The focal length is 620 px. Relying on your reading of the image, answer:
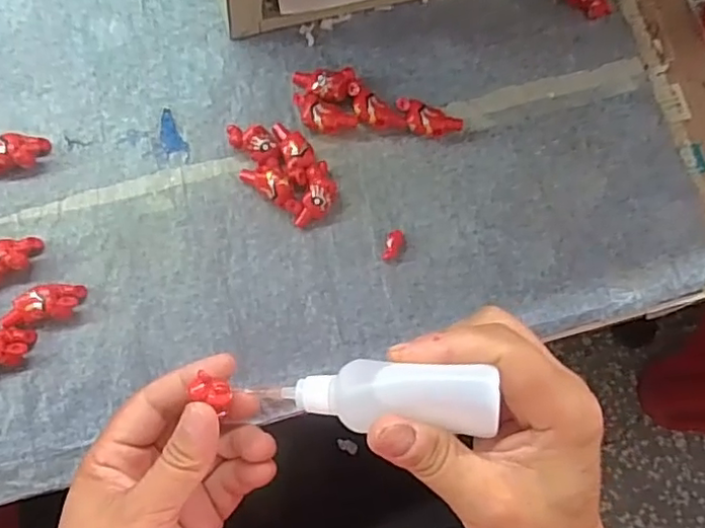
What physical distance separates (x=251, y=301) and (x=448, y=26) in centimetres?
20.8

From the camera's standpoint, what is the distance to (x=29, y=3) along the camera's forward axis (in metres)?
0.356

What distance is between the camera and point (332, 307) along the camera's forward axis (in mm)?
341

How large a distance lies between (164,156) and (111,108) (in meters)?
0.041

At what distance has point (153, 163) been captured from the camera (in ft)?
1.132

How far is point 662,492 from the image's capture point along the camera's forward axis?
1.073 meters

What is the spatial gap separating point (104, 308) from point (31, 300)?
0.119 ft

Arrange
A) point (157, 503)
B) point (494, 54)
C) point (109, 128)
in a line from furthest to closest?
point (494, 54)
point (109, 128)
point (157, 503)

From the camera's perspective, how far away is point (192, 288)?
0.332 m

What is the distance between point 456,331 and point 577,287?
0.155m

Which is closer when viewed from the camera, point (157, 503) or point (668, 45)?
point (157, 503)

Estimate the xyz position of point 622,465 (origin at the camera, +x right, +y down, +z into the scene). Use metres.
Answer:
(0.455, 0.348, 1.073)

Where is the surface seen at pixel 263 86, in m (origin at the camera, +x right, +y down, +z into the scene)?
(-0.054, -0.102, 0.367)

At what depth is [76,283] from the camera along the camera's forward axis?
1.059ft

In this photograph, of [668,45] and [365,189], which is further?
[668,45]

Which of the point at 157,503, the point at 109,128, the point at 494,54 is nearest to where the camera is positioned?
the point at 157,503

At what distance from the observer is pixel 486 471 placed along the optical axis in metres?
0.237

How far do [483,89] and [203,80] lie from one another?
16.7 centimetres

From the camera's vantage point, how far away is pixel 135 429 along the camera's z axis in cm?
27.6

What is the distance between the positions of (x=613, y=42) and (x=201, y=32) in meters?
0.254

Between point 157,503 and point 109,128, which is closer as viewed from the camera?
point 157,503

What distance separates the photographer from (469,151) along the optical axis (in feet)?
1.235

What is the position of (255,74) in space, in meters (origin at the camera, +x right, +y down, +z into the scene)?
(-0.059, -0.110, 0.368)
